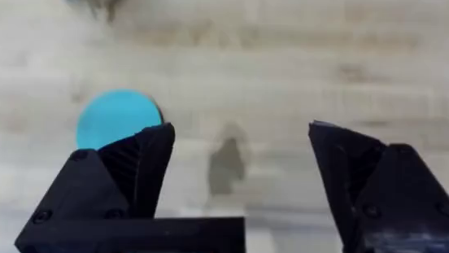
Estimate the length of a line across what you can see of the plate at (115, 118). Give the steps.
Physical size ≈ 10.8 cm
Opposite edges: (76, 130), (152, 100)
Size in the image = sqrt((152 - 76)^2 + (130 - 100)^2) = 82 px
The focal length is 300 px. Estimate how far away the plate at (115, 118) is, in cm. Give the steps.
Depth = focal length * physical size / size in the image = 300 * 10.8 / 82 = 39.5 cm
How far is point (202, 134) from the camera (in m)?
0.401
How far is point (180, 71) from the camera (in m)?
0.421
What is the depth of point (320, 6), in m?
0.440
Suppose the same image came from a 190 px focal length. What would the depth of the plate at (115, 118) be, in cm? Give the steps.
Depth = focal length * physical size / size in the image = 190 * 10.8 / 82 = 25.0 cm
